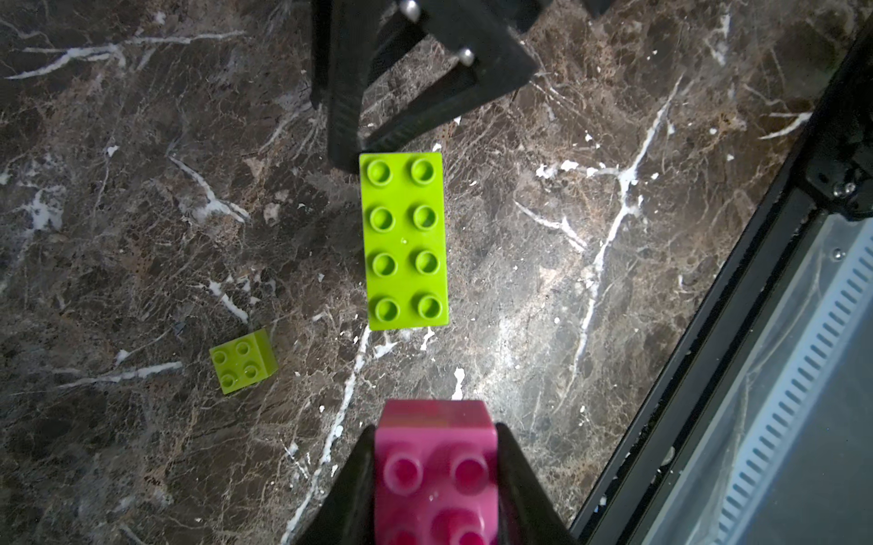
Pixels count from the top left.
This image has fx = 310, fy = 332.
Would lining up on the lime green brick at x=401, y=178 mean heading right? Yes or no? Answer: no
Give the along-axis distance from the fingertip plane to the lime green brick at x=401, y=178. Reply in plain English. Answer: Along the tool axis, the lime green brick at x=401, y=178 sits beyond the tool tip by 5.7 centimeters.
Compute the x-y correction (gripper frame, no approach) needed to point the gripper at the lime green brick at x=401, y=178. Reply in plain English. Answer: To line the gripper up with the lime green brick at x=401, y=178 in its own frame, it should move 1.1 centimeters to the left and 6.2 centimeters up.
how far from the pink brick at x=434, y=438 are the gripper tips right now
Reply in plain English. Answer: The pink brick at x=434, y=438 is located 1.9 centimeters from the end effector's fingertips.
